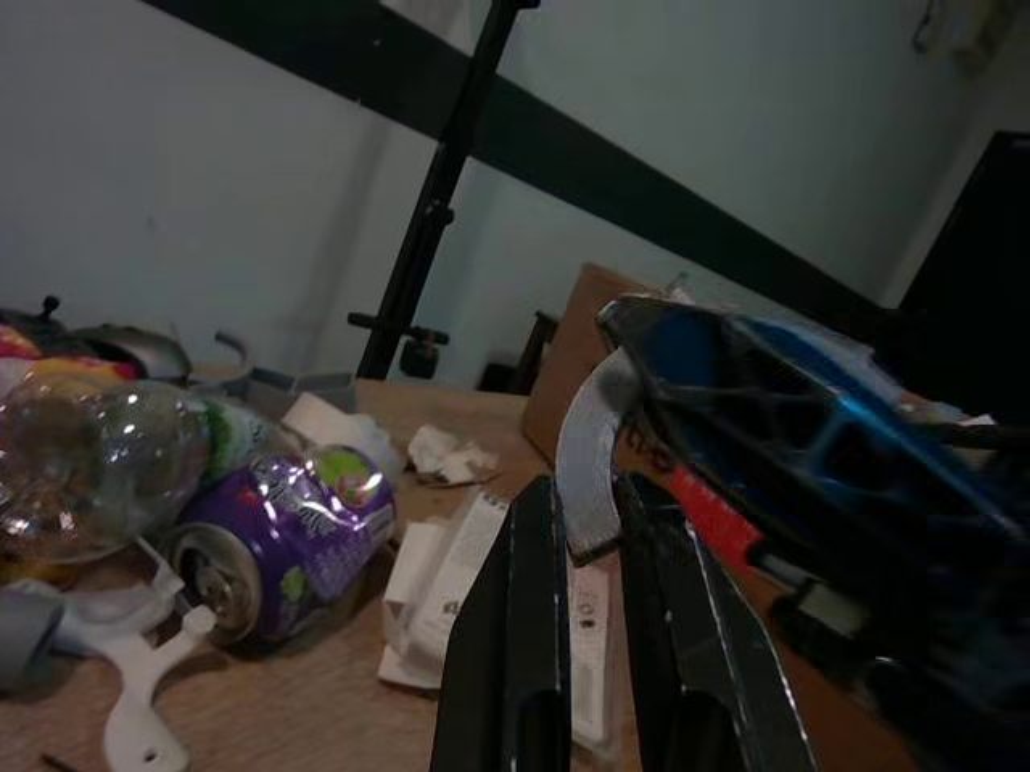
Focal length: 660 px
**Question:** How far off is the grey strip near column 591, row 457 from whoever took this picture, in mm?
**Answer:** 104 millimeters from the camera.

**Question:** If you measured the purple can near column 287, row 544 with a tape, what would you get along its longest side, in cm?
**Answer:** Somewhere around 9.7 centimeters.

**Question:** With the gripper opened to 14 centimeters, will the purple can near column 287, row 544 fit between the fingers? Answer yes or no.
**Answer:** Yes.

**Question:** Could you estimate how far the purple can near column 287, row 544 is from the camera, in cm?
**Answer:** About 25.4 centimeters from the camera.

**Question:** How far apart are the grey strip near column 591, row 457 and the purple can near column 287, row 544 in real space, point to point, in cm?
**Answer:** ~18.9 centimeters

